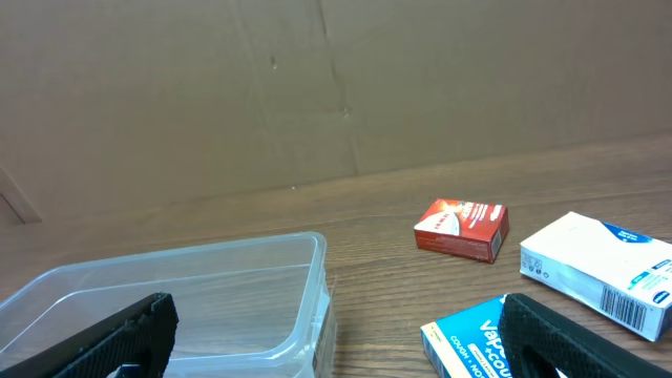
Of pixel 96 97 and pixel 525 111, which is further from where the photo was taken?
pixel 96 97

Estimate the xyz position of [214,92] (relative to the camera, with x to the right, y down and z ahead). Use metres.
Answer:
(-0.214, -0.171, 0.615)

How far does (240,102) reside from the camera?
61.4 centimetres

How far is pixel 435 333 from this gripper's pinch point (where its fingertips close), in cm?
20.6

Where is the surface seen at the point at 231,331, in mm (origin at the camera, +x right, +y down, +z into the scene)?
(-108, 153, 360)

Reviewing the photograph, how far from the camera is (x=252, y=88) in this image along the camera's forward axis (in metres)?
0.599

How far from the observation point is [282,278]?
0.331 meters

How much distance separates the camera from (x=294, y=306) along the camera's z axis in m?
0.340

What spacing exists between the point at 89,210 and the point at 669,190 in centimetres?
106.0

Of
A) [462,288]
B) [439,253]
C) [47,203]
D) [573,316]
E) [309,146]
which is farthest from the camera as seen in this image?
[47,203]

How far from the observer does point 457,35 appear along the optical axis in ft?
1.660

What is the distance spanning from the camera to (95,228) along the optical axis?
2.375 feet

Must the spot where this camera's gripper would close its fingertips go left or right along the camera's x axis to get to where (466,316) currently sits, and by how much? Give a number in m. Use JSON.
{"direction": "right", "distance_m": 0.108}

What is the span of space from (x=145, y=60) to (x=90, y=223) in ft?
1.305

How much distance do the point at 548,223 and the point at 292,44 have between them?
450 millimetres

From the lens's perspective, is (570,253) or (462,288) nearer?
(570,253)

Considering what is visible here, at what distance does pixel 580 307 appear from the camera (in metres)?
0.289

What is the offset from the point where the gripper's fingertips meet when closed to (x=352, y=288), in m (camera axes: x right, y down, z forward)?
(0.022, 0.077, 0.282)

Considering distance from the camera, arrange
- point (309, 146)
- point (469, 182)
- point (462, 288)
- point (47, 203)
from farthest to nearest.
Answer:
point (47, 203) → point (309, 146) → point (469, 182) → point (462, 288)

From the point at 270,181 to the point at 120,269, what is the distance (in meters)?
0.350

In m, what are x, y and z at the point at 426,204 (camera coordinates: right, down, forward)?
(0.138, 0.024, 0.500)

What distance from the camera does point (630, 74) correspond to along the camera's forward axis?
48.6cm

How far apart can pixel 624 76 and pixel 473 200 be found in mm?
287

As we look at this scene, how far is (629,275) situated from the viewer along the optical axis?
0.854ft

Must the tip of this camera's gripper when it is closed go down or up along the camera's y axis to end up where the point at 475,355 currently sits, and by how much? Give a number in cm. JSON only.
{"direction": "down", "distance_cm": 8.5}

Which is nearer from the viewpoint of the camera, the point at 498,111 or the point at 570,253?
the point at 570,253
